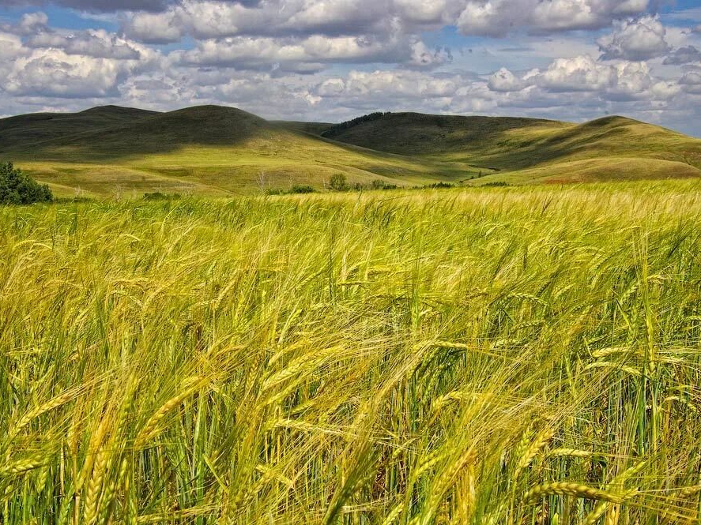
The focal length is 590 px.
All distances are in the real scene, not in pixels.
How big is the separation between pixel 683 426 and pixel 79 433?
1631mm

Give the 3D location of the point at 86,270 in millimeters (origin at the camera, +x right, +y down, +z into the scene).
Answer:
(-1052, 32, 2305)

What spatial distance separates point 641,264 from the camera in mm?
2426

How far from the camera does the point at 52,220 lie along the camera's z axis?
594 centimetres

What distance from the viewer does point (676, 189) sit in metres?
11.0

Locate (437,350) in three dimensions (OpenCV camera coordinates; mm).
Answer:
(259, 264, 1751)

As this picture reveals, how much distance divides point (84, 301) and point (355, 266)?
110 cm

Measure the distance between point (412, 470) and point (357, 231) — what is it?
132 inches

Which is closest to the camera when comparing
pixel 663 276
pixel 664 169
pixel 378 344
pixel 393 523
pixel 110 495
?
pixel 110 495

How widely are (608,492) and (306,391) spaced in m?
0.81

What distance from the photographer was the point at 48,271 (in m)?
2.59

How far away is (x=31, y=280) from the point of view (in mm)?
2232

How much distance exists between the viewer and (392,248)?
361 centimetres

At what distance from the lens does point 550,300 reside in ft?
7.21

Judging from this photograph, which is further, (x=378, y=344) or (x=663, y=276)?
(x=663, y=276)

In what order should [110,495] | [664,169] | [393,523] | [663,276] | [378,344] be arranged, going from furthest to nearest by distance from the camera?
[664,169] → [663,276] → [378,344] → [393,523] → [110,495]

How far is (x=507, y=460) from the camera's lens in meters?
1.41

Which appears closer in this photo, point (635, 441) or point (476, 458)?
point (476, 458)

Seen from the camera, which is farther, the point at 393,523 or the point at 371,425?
the point at 393,523

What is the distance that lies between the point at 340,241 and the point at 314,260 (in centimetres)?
45

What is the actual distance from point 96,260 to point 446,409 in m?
1.79

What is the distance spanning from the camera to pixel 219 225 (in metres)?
4.88

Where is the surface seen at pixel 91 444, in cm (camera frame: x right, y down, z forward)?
(-46, 32, 102)
